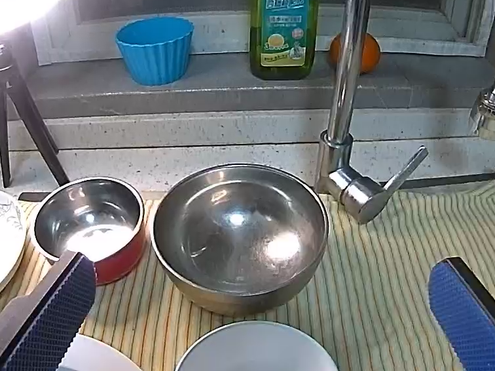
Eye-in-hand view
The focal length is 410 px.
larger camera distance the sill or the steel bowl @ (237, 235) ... The sill.
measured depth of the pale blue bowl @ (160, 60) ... 20.1 inches.
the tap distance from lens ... 15.5 inches.
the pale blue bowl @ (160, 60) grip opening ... 3.7 inches.
